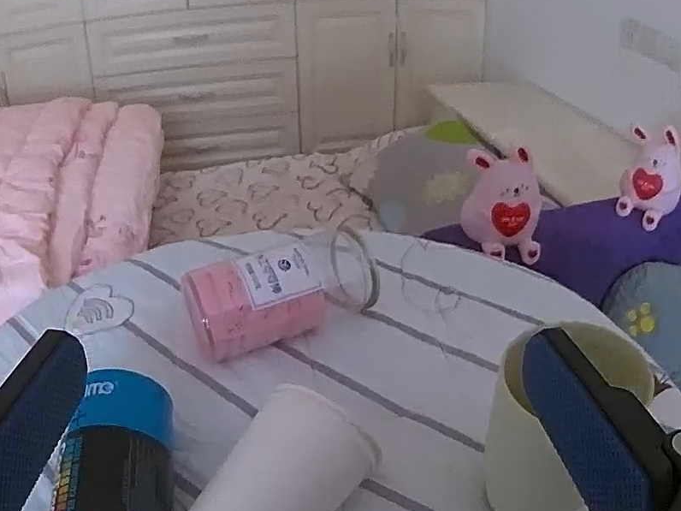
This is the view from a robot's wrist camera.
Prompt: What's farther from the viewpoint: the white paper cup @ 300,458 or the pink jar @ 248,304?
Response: The pink jar is farther.

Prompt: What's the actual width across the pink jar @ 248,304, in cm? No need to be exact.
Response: Just about 6 cm.

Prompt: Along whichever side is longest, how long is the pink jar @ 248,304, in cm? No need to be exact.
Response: 13 cm or so.

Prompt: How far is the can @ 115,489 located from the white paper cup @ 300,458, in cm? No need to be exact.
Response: Around 9 cm.

